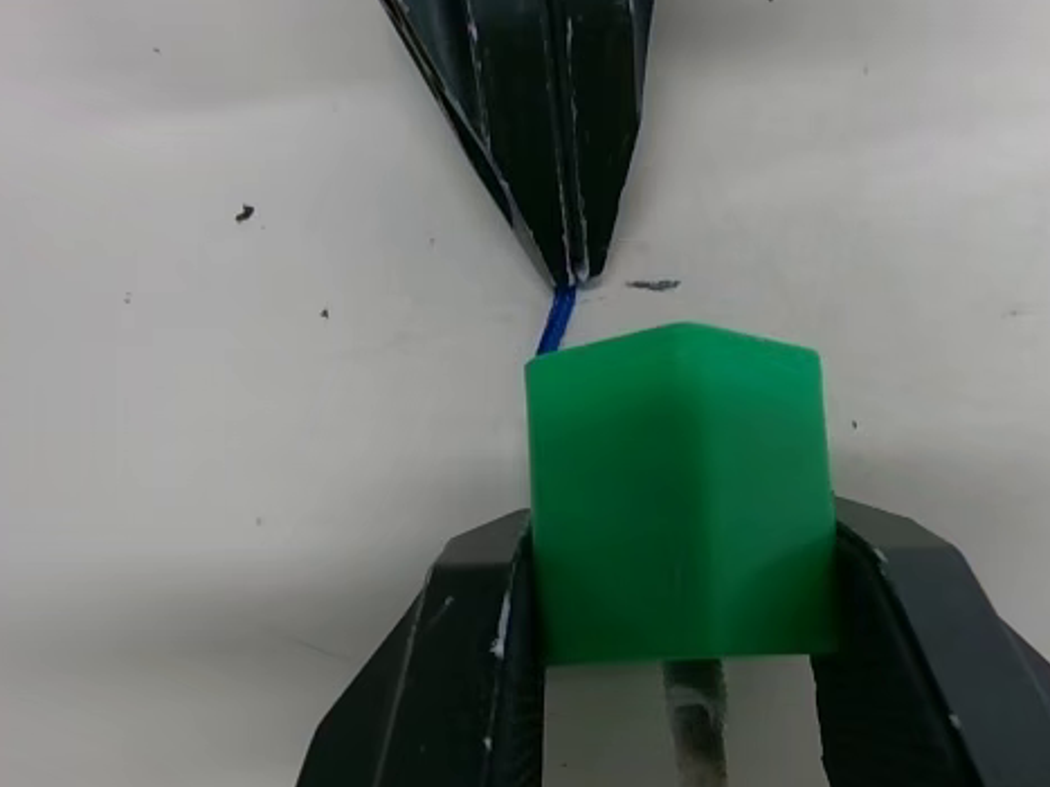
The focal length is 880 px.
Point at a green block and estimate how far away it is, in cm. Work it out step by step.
Position in the image: (682, 493)
Endpoints: (675, 324), (690, 657)
Size in the image = √((690 − 675)² + (657 − 324)²) = 333 px
Actual size ≈ 2.9 cm
Distance = focal length × actual size ÷ size in the image = 880 × 2.9 ÷ 333 = 7.7 cm
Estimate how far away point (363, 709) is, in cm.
6.7
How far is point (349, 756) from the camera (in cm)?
6.4
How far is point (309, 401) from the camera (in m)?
0.100
